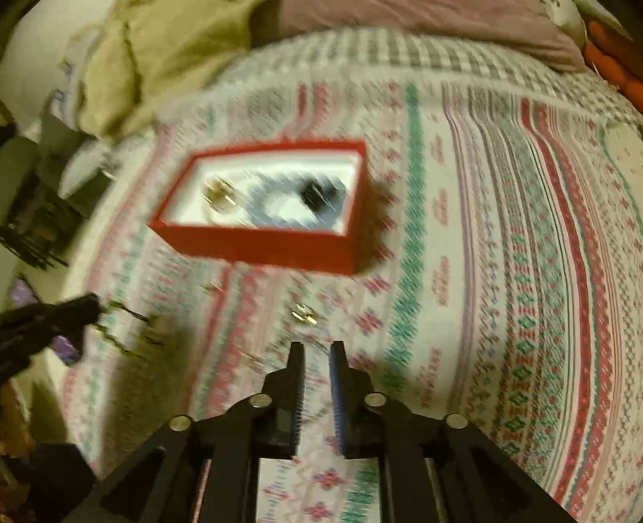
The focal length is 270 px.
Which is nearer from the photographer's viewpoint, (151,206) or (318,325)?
(318,325)

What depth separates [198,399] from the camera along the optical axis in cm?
17.1

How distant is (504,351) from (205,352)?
0.22m

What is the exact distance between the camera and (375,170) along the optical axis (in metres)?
0.24

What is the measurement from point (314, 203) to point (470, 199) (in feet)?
0.45

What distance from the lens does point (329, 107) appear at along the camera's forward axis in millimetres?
316

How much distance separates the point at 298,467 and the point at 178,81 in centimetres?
68.5

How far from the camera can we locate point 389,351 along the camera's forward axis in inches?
6.43

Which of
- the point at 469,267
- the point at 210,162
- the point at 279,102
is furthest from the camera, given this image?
the point at 279,102

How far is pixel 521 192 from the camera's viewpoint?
0.623 ft

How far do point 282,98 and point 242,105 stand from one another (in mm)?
64

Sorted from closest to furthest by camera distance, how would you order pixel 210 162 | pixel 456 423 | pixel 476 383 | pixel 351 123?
pixel 456 423 < pixel 476 383 < pixel 210 162 < pixel 351 123

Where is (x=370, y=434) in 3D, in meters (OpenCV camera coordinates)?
(0.015, 0.050, 0.065)

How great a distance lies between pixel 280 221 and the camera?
0.616 feet

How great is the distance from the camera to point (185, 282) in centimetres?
22.5

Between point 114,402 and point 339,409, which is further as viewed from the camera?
point 114,402

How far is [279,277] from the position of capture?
0.21 m

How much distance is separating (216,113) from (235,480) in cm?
45.2

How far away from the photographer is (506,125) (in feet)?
0.78

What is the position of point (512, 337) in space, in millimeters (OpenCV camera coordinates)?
(131, 49, 141)

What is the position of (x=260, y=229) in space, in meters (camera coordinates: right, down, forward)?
(-0.038, -0.021, 0.164)

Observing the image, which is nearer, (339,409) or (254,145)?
(339,409)

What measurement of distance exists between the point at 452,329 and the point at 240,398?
15.7cm
